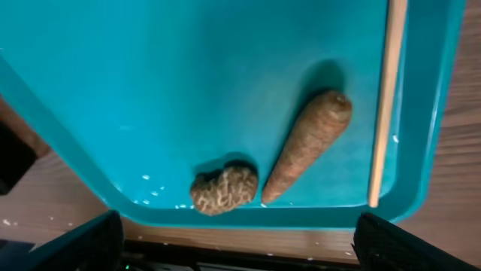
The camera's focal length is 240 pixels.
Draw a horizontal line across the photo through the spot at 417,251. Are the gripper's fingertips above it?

yes

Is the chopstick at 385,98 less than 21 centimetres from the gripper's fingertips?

yes

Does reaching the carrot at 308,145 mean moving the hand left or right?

right

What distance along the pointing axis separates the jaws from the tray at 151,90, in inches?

4.1

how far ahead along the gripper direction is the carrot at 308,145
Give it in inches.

2.3

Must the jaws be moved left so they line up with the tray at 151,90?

yes

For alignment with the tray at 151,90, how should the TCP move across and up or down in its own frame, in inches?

left by 2.6 / up by 1.0

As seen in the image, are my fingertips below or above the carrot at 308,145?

below

